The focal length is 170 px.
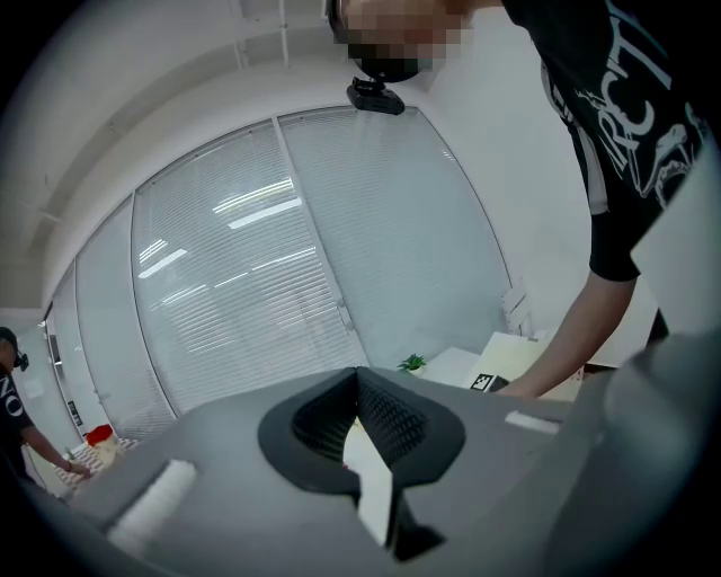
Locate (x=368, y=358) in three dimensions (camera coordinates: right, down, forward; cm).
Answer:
(4.1, 32.0, 73.5)

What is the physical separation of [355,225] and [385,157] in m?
0.504

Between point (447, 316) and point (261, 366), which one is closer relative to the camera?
point (261, 366)

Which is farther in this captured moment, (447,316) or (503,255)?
(503,255)

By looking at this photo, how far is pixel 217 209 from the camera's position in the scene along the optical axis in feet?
2.090

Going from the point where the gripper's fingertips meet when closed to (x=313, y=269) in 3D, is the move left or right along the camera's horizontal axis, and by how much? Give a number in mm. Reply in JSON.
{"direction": "left", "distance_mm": 206}

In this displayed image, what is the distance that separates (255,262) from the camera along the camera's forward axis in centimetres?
66.4

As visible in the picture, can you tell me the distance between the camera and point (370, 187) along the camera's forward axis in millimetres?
802

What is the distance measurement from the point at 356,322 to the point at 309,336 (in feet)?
0.695

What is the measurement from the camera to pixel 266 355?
64.3 cm

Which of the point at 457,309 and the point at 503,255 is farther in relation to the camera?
the point at 503,255

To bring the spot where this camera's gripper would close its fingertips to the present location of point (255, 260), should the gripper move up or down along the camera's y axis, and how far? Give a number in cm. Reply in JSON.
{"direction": "up", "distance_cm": 17.2}

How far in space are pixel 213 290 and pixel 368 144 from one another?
44.29 inches

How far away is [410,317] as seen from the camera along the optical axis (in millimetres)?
788

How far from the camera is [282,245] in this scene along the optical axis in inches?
27.33

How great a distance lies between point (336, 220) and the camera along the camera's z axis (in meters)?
0.755

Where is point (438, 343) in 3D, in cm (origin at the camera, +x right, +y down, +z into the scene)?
(40.5, 28.3, 80.5)

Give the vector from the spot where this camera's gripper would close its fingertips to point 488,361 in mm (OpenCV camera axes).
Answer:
(435, 198, 368)

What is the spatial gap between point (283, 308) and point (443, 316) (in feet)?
2.521

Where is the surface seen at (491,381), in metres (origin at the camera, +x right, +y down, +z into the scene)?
(0.410, 0.291, 0.411)

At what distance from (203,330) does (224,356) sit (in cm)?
15.3

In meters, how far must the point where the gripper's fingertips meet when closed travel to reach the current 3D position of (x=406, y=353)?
0.738

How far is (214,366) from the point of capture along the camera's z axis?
0.583 metres

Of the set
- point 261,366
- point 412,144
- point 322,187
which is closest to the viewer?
point 261,366

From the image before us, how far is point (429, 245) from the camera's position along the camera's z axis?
32.99 inches

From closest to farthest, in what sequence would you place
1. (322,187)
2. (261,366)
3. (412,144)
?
(261,366) → (322,187) → (412,144)

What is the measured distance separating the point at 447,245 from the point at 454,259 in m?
0.089
